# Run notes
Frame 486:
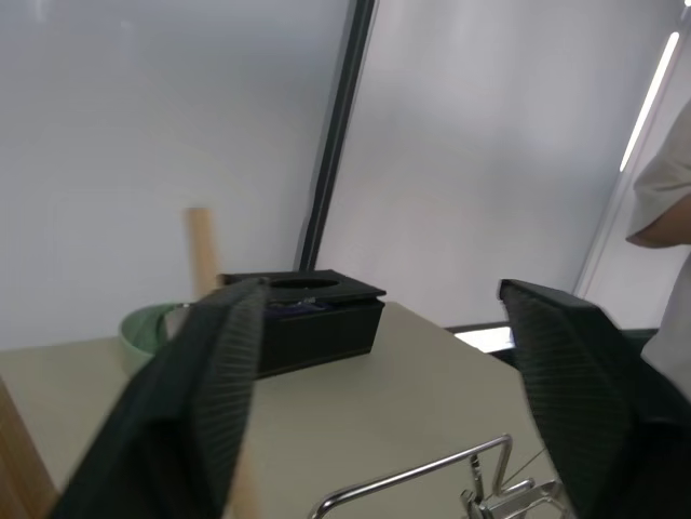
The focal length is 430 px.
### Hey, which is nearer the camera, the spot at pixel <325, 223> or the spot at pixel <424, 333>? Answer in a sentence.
The closer one is the spot at pixel <424, 333>.

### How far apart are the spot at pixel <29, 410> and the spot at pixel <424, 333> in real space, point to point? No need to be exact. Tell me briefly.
Around 57 cm.

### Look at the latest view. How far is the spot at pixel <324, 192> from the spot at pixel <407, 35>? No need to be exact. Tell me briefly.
Just about 39 cm.

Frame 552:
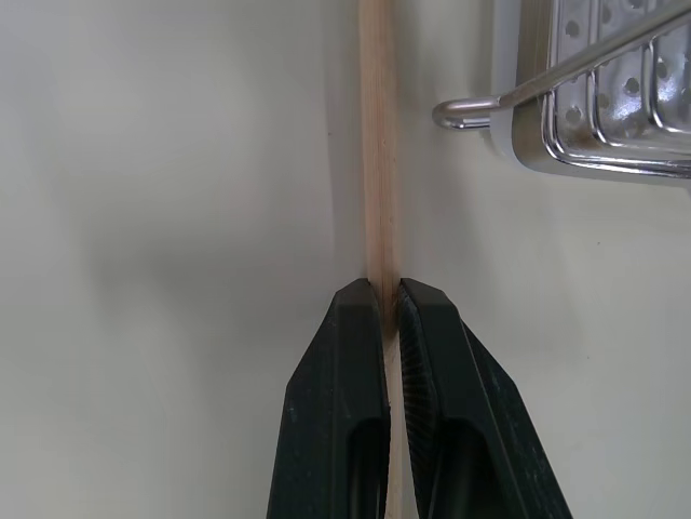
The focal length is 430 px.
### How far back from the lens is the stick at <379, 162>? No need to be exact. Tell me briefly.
10 cm, roughly.

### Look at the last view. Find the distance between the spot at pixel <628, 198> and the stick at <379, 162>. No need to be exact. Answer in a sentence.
The distance is about 8 cm.

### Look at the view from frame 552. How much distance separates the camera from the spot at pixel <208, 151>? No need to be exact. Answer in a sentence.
That's 10 cm.

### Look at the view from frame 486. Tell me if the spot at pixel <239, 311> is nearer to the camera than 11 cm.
yes

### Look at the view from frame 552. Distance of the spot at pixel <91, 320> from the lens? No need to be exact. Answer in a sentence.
It's roughly 9 cm from the lens.

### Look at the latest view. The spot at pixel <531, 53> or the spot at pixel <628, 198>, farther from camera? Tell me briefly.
The spot at pixel <628, 198>, by depth.

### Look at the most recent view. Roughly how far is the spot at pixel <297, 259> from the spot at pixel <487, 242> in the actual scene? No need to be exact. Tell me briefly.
Approximately 5 cm.

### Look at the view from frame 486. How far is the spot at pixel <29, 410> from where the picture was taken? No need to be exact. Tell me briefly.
36 cm.

